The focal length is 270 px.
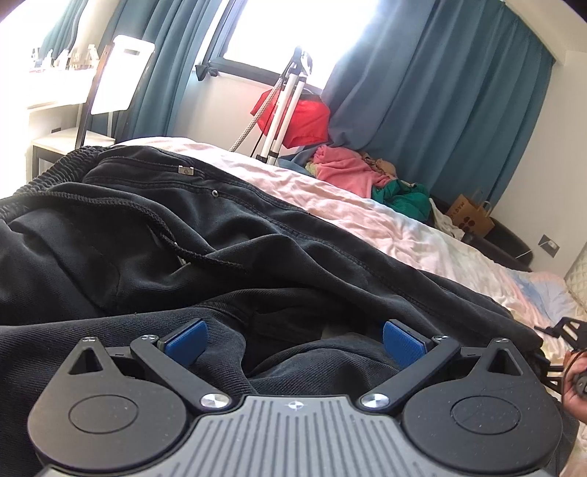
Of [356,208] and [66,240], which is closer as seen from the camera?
[66,240]

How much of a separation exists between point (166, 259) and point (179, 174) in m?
0.159

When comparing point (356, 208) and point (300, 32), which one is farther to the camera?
point (300, 32)

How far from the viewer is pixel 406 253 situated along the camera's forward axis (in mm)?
556

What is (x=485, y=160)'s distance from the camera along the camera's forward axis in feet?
5.150

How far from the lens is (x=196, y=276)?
0.210 metres

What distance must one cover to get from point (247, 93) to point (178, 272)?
1.624 meters

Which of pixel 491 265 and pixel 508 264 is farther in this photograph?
pixel 508 264

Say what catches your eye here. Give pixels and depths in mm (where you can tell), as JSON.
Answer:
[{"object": "chair", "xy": [121, 81], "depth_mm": 868}, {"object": "paper bag", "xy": [470, 217], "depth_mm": 1548}, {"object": "tripod", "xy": [286, 106]}, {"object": "pale pink bed sheet", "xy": [367, 220], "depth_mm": 587}]

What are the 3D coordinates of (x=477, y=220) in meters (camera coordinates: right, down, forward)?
(1.207, -0.239, 1.535)

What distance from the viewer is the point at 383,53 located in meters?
1.251

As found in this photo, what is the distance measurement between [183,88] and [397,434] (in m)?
1.823

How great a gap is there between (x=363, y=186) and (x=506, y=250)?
1.094 m

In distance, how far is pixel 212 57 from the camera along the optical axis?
1380mm

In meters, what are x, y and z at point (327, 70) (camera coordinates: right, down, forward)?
(0.186, -1.169, 1.425)

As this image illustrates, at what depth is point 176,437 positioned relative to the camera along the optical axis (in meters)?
0.045

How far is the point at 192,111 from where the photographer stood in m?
1.482

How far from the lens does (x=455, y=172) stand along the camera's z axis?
1.635m
